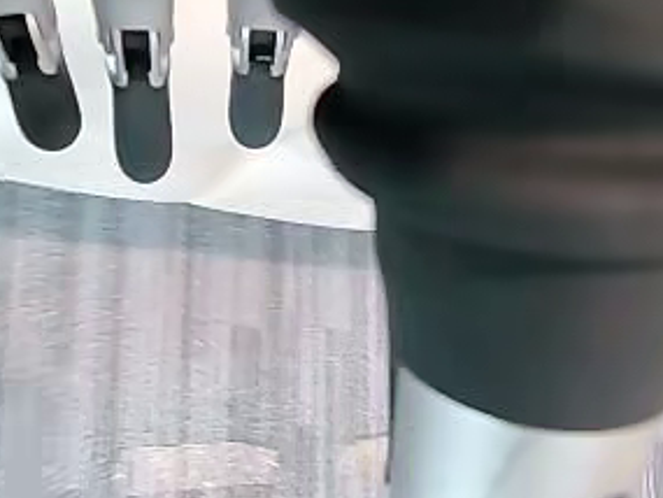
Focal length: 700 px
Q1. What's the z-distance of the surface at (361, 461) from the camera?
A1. Estimated at 769 millimeters.

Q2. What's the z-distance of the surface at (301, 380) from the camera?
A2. Estimated at 746 millimeters.

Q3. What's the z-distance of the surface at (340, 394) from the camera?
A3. Estimated at 770 millimeters.

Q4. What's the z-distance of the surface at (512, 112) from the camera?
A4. Estimated at 60 millimeters.

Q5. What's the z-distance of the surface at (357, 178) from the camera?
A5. Estimated at 71 millimeters.

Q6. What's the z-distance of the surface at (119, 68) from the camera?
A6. Estimated at 156 millimeters.

